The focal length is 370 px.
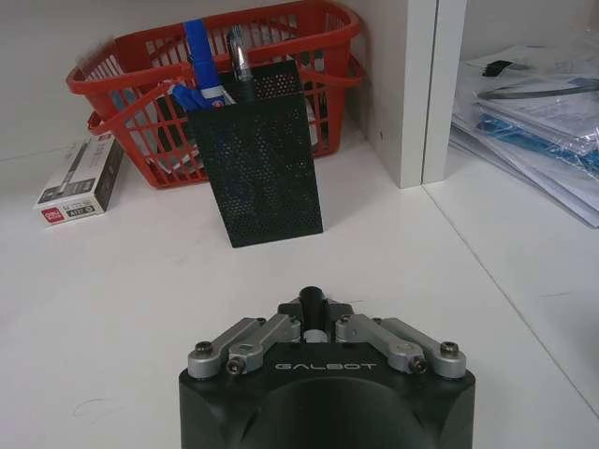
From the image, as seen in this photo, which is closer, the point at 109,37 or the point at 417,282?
the point at 417,282

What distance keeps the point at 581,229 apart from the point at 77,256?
0.381 metres

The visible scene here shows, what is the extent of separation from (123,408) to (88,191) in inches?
8.58

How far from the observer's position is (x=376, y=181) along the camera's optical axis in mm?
323

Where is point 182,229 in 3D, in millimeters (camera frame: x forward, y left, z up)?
(310, 96, -2)

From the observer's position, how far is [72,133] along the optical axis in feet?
1.543

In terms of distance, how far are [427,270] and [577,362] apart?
0.089 metres

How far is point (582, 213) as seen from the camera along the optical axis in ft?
0.821

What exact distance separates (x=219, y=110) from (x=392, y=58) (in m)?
0.139

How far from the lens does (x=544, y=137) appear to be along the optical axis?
28.3 centimetres

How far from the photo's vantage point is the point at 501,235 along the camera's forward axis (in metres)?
0.253

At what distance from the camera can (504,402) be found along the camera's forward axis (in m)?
0.173

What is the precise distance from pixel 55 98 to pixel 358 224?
1.333ft

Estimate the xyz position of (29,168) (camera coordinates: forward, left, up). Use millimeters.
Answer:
(449, 329, 73)

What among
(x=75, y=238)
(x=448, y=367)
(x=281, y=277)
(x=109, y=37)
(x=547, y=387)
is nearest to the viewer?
(x=448, y=367)

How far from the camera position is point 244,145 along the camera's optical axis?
0.228 metres

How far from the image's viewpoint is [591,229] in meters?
0.245

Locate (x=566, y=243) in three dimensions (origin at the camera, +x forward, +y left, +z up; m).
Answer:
(0.239, -0.179, -0.011)

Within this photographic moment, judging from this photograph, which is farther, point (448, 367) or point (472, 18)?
point (472, 18)

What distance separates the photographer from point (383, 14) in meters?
0.265

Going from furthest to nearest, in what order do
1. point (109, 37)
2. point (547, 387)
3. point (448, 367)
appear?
point (109, 37) → point (547, 387) → point (448, 367)

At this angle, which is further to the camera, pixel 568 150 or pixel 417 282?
pixel 568 150

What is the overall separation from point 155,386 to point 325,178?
21.8 cm
